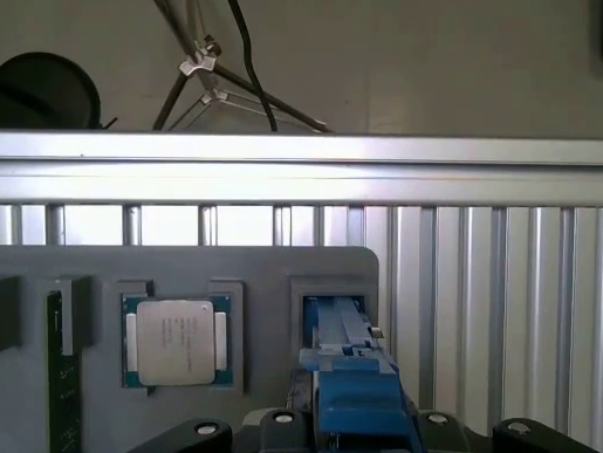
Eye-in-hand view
Q1. The green memory stick at pixel 61,393 — depth? Measure in inches.
A1. 8.5

Q2. What depth does the camera see pixel 337,429 at? Measure in inches.
A2. 4.2

Q3. Is pixel 529,130 further away from the camera than the small square silver chip at pixel 175,338?
A3. Yes.

Q4. What distance separates pixel 576,114 from the camera? Measure in inches.
A4. 44.1

